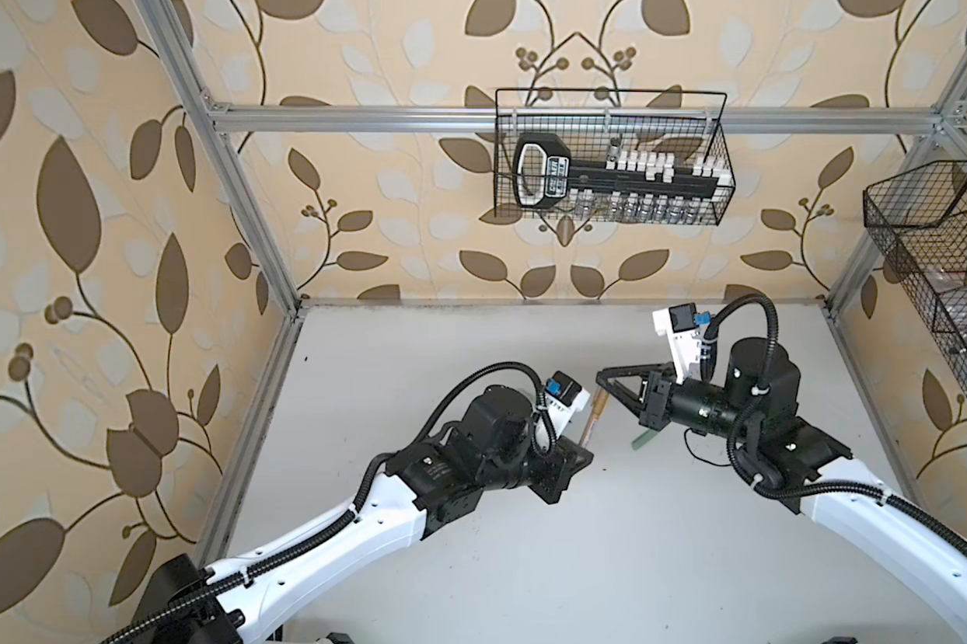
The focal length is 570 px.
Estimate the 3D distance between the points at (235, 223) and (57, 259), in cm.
42.8
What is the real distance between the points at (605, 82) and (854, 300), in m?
0.716
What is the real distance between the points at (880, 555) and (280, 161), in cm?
104.7
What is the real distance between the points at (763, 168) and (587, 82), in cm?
36.0
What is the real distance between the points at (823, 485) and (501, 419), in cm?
31.5
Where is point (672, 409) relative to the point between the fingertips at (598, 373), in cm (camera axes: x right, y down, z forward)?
7.7, 4.0, -6.8
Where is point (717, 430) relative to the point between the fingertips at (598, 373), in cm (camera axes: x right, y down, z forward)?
12.3, 6.3, -9.0
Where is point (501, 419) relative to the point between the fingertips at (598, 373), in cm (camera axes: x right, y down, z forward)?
-11.6, 4.3, -15.4
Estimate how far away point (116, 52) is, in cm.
76.8
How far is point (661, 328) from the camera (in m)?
0.666
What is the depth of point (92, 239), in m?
0.728
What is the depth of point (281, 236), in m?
1.138
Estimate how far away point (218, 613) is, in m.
0.419
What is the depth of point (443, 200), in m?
1.065
